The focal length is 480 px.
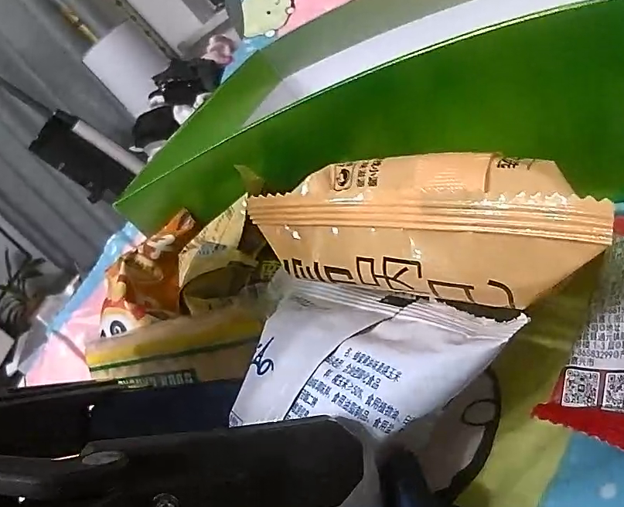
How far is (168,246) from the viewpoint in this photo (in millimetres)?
232

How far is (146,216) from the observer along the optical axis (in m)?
0.252

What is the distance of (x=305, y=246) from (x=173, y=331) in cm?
8.1

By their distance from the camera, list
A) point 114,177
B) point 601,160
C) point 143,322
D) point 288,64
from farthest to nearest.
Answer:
point 114,177, point 288,64, point 143,322, point 601,160

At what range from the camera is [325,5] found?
0.507 m

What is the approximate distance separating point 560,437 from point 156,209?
0.706 ft

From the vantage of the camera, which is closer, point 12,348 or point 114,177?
point 114,177

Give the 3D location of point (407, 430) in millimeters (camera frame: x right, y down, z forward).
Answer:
(20, 37, 93)

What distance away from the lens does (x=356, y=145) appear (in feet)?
0.553

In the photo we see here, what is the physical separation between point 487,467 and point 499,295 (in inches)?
1.98

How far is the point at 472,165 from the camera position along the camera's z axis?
0.090 meters

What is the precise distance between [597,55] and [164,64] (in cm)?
113.7

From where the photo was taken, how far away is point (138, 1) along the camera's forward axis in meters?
1.193

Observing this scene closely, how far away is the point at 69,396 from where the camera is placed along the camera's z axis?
121mm

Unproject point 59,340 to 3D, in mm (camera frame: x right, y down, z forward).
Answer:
(-194, 60, 326)

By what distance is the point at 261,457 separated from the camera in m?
0.076

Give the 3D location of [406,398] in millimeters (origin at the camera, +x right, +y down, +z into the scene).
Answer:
(18, 28, 88)

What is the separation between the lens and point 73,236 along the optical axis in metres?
2.019

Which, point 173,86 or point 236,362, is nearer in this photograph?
point 236,362

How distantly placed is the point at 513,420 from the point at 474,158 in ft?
0.223

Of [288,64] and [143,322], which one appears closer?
[143,322]

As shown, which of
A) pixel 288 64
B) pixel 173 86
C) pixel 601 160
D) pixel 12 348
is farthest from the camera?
pixel 12 348

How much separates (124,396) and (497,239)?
105mm
